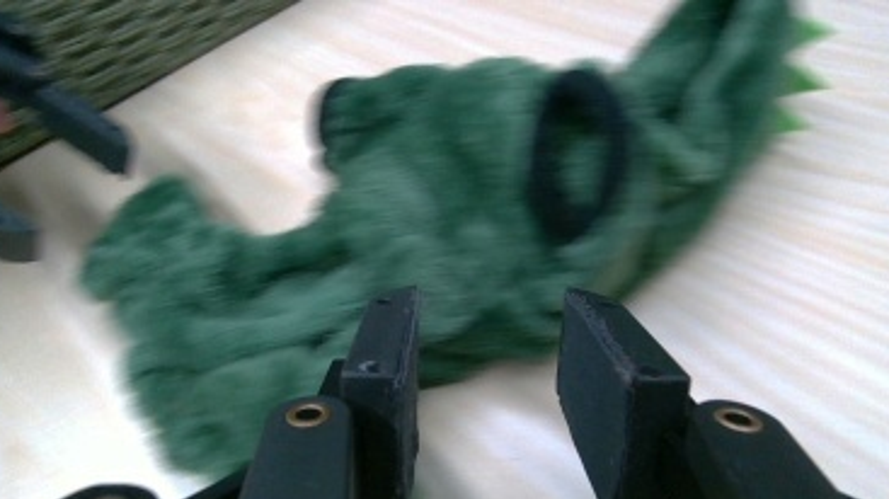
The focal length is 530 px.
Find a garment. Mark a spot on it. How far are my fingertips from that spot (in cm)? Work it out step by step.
Where the fingertips would meet: at (479, 321), depth ≈ 11.2 cm
Garment: at (410, 219), depth ≈ 18.6 cm
Forward = object depth - fingertip depth = 18.6 - 11.2 = 7.4 cm
Right of the fingertips ≈ -1.8 cm
Down from the fingertips ≈ -3.2 cm
Distance = √(forward² + right² + down²) = √(7.4² + (-1.8)² + (-3.2)²) = 8.3 cm
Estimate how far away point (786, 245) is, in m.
0.195
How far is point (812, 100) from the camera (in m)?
0.236
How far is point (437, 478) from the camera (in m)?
0.167
